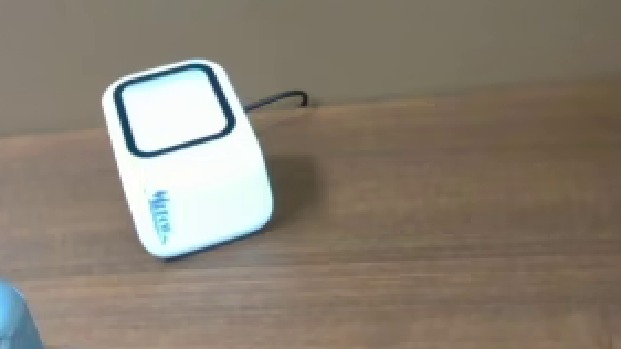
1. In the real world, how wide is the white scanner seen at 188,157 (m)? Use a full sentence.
For the white scanner seen at 188,157, the width is 0.089 meters.
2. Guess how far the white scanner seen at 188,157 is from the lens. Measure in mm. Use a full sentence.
The white scanner seen at 188,157 sits 452 millimeters from the camera.
